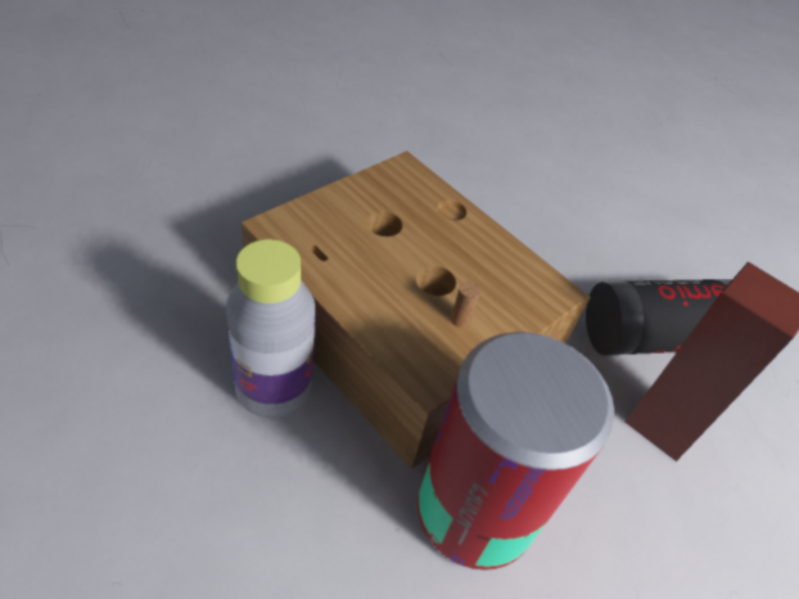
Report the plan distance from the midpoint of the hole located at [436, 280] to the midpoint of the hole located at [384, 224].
Approx. 54 mm.
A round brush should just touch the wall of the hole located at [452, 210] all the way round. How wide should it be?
Approx. 20 mm.
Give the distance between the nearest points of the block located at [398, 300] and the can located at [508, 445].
Approx. 8 mm.
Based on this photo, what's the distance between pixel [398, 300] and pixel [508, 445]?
Approx. 142 mm.
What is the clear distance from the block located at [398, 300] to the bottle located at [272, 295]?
Approx. 7 mm.
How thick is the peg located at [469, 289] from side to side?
Approx. 11 mm.
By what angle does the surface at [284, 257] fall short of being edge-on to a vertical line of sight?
Approx. 90 degrees.
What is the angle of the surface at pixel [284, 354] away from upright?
Approx. 0 degrees.
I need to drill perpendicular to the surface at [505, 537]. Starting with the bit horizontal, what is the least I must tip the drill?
Approx. 0 degrees.
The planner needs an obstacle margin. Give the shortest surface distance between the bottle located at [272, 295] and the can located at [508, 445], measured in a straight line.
Approx. 83 mm.
